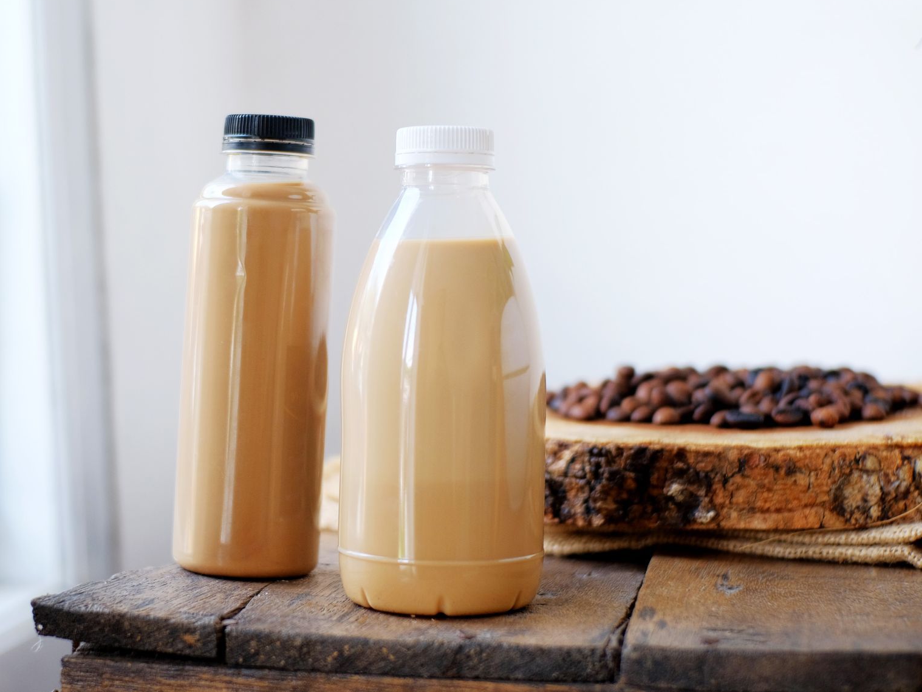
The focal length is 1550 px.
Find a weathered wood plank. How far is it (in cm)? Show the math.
Pixel: (443, 642)
Edges: (226, 638), (625, 624)
Apparent size = √((625 − 226)² + (638 − 624)²) = 399 px
Real size ≈ 15.0 cm
Depth = focal length × real size ÷ apparent size = 1550 × 15.0 ÷ 399 = 58.3 cm
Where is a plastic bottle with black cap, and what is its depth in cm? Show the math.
Pixel: (254, 359)
Edges: (243, 576), (268, 114)
Apparent size = √((268 − 243)² + (576 − 114)²) = 463 px
Real size ≈ 19.3 cm
Depth = focal length × real size ÷ apparent size = 1550 × 19.3 ÷ 463 = 64.6 cm
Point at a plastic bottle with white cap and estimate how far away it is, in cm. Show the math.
Pixel: (441, 396)
Edges: (441, 613), (444, 127)
Apparent size = √((444 − 441)² + (613 − 127)²) = 486 px
Real size ≈ 18.7 cm
Depth = focal length × real size ÷ apparent size = 1550 × 18.7 ÷ 486 = 59.6 cm
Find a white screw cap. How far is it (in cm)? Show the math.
Pixel: (444, 145)
Edges: (396, 145), (492, 146)
Apparent size = √((492 − 396)² + (146 − 145)²) = 96 px
Real size ≈ 3.7 cm
Depth = focal length × real size ÷ apparent size = 1550 × 3.7 ÷ 96 = 59.7 cm
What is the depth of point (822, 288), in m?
1.04
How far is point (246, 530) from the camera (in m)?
0.65
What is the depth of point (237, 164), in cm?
65.3
